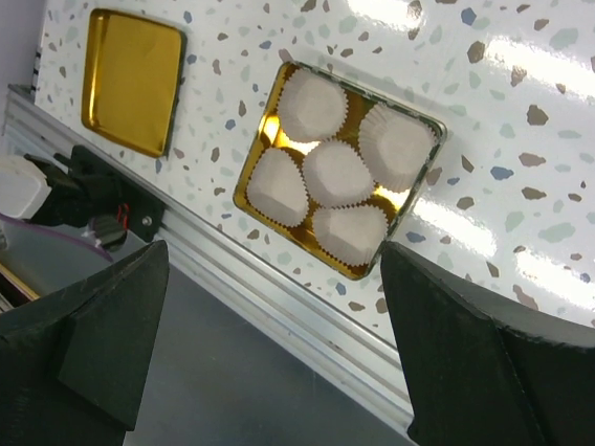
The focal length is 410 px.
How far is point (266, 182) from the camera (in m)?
0.48
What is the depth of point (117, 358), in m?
0.10
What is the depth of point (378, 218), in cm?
41.1
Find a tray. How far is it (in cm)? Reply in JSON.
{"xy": [135, 52], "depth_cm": 56.3}
